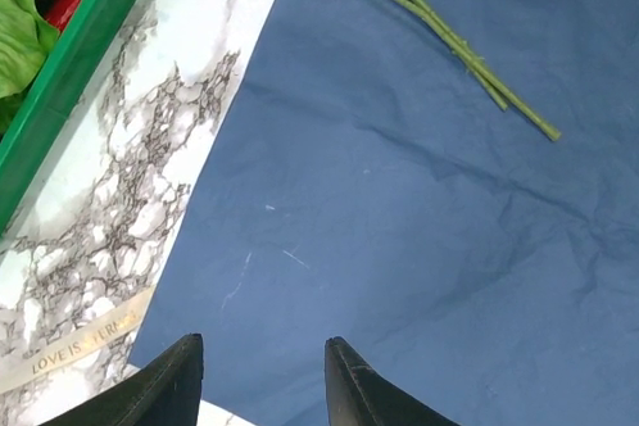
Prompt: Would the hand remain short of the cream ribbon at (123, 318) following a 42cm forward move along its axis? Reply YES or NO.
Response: NO.

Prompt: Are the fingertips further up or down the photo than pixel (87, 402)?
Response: Up.

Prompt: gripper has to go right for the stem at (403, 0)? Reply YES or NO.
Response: YES.

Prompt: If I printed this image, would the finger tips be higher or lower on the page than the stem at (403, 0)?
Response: Lower.

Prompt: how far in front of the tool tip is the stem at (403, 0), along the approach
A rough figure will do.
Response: 0.36m.

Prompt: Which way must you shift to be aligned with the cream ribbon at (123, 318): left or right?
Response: Left.

